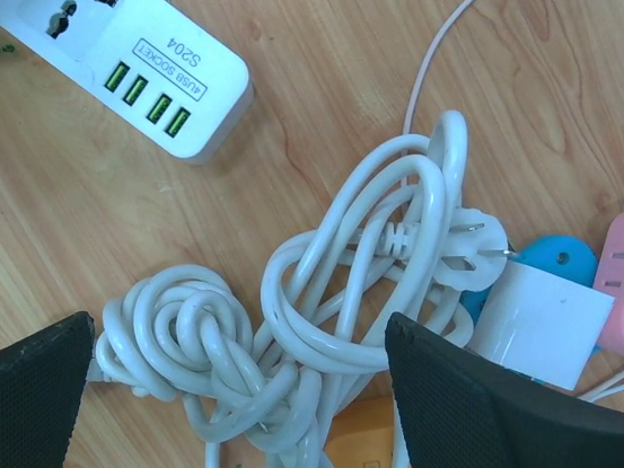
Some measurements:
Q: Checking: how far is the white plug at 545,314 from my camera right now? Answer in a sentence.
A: The white plug at 545,314 lies at roughly 19.1 centimetres from the camera.
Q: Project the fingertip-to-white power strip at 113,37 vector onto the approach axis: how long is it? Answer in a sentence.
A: Along where the gripper points, the separation between its tips and the white power strip at 113,37 is 11.6 centimetres.
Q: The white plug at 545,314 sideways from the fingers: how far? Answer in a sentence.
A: Taken left-right from the claw, the white plug at 545,314 is located 12.0 centimetres right.
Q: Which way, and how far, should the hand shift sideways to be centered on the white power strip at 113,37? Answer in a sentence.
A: Laterally, the white power strip at 113,37 lies away from the gripper tips by 5.4 centimetres left.
